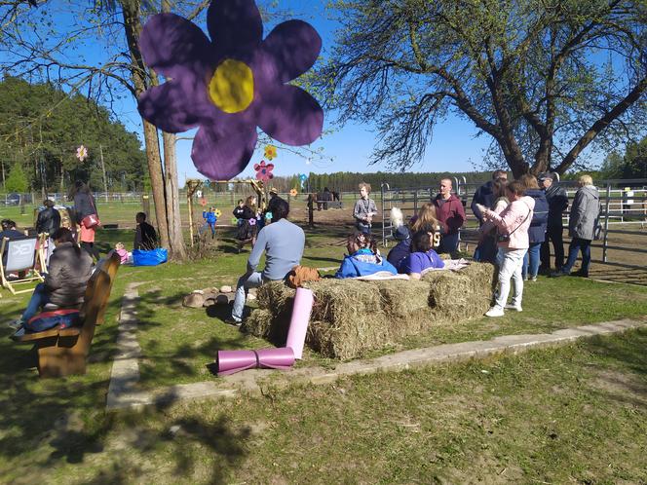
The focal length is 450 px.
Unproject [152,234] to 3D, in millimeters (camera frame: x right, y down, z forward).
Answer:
(-4012, -194, 10656)

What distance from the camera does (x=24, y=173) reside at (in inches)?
2542

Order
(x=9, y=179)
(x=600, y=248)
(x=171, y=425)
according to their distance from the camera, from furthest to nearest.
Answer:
(x=9, y=179)
(x=600, y=248)
(x=171, y=425)

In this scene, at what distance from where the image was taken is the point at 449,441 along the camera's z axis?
2854mm

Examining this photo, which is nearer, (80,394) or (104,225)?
(80,394)

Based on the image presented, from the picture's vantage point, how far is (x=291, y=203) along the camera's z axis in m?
42.2

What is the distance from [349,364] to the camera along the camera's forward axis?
392cm

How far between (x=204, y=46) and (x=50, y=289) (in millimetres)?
3474

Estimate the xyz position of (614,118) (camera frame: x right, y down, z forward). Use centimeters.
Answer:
(791, -338, 1236)

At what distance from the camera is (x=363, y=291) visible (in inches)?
166

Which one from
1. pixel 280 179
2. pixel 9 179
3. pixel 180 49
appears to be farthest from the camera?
pixel 9 179

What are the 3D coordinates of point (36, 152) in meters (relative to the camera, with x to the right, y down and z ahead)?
(-4.41, -1.38, 6.98)

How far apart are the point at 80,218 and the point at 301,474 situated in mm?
9444

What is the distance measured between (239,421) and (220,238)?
13.1 metres

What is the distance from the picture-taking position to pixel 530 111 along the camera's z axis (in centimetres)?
1284

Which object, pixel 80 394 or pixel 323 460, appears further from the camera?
pixel 80 394

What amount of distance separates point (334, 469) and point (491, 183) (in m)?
5.35

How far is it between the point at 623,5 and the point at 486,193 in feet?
27.0

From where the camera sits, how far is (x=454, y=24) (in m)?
11.0

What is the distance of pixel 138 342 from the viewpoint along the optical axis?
15.5 ft

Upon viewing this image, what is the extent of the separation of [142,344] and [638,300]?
6.31 metres

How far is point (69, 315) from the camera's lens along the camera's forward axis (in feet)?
13.3

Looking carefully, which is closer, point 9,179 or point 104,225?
point 104,225
